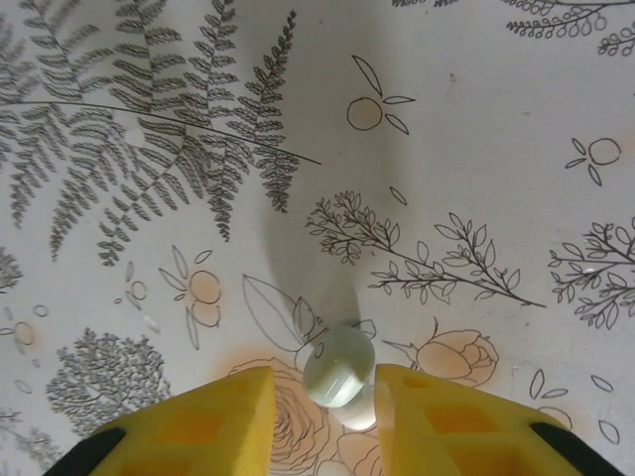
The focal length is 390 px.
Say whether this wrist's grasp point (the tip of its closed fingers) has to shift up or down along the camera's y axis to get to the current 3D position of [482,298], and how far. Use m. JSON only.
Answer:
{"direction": "up", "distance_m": 0.021}

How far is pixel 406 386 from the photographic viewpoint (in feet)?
0.258

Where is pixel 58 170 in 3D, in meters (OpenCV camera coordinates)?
(-0.085, -0.022, 0.124)

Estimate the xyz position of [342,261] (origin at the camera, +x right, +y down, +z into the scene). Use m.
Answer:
(0.006, 0.006, 0.101)

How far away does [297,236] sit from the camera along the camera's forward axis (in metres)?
0.104

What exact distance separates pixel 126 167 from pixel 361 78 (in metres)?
0.074

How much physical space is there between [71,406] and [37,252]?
0.189ft

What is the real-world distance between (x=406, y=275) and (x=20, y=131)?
0.131 metres

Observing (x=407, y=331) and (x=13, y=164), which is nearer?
(x=407, y=331)

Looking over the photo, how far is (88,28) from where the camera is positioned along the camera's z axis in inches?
4.41

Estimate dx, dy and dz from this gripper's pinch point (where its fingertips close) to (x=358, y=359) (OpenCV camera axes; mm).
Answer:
(8, -6, 2)

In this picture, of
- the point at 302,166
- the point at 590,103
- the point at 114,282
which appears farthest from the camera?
the point at 114,282

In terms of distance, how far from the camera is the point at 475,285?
0.305ft

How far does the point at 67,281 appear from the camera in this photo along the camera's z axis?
13.1 centimetres

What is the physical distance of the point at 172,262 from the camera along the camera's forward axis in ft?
0.384

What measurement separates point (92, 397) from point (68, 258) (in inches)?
1.99

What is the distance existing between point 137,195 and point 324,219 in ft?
0.194

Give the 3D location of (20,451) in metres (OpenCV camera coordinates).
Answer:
(-0.120, 0.085, 0.153)

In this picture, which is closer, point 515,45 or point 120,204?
point 515,45

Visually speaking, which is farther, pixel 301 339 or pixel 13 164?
pixel 13 164

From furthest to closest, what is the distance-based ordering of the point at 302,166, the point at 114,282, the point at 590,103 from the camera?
the point at 114,282
the point at 302,166
the point at 590,103

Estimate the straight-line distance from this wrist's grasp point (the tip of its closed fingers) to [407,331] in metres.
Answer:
0.025

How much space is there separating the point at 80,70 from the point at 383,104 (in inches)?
3.62

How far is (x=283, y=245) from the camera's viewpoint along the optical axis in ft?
0.346

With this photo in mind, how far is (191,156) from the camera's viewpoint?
109 millimetres

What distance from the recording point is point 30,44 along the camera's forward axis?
119 mm

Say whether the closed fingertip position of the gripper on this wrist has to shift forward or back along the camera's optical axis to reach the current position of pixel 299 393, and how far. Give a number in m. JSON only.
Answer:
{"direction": "forward", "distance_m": 0.018}
